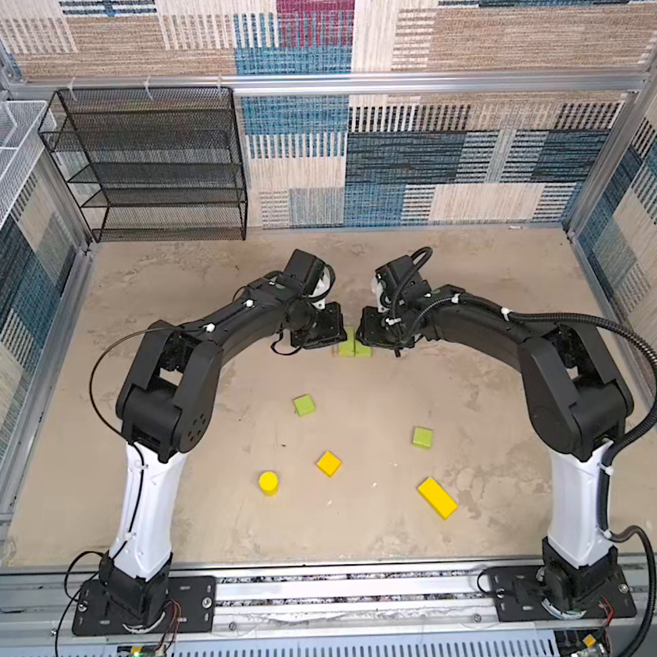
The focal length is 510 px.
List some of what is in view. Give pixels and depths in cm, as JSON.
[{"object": "black wire shelf rack", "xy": [141, 166], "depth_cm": 112.6}, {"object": "small yellow square block", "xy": [329, 463], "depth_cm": 87.2}, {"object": "long yellow block", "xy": [430, 490], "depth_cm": 84.6}, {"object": "yellow cylinder block", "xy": [270, 484], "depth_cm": 83.2}]
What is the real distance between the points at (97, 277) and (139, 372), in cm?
66.1
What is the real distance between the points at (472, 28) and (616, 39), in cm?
26.3
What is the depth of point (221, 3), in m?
0.857
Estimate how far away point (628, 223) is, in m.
1.063
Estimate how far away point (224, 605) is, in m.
0.765
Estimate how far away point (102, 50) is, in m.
0.915
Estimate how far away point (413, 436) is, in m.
0.899
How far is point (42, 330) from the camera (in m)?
1.094
